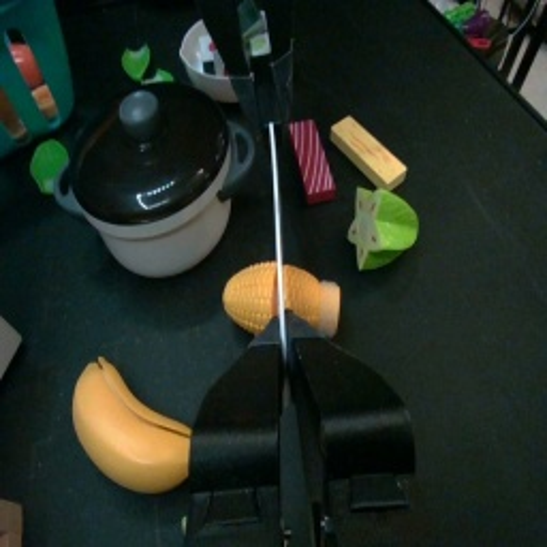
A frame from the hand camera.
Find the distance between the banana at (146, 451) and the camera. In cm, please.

The depth is 16.7 centimetres.

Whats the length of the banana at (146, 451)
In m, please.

I'd put the banana at (146, 451) at 0.069 metres.

